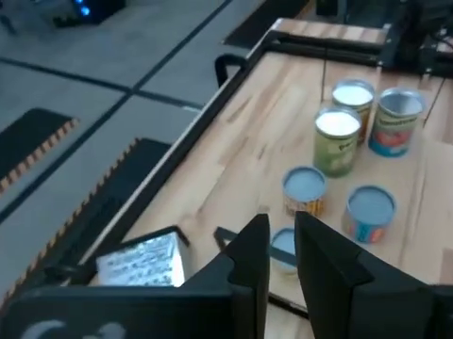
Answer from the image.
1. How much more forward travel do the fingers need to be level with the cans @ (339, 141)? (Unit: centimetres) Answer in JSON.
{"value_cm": 33.5}
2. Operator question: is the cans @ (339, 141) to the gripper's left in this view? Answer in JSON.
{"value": false}
